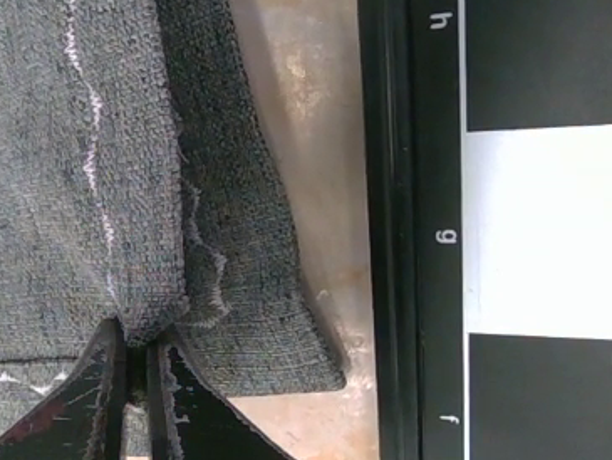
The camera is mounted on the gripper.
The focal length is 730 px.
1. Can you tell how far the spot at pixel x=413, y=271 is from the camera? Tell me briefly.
The spot at pixel x=413, y=271 is at a depth of 5.3 inches.
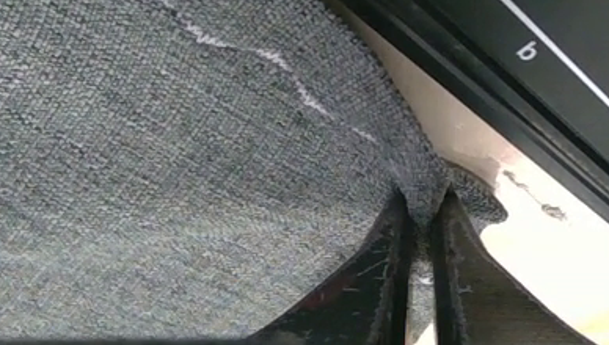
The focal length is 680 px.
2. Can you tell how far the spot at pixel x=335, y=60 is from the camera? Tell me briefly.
The spot at pixel x=335, y=60 is at a depth of 4.7 inches.
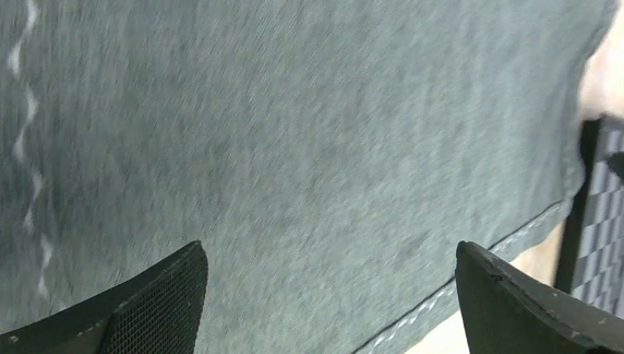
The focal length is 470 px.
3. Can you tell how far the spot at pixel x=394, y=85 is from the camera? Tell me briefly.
The spot at pixel x=394, y=85 is at a depth of 9.8 inches.
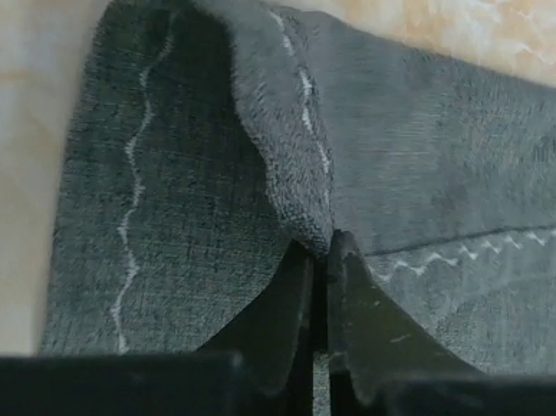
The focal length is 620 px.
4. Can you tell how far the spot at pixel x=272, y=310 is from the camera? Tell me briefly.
The spot at pixel x=272, y=310 is at a depth of 3.8 inches.
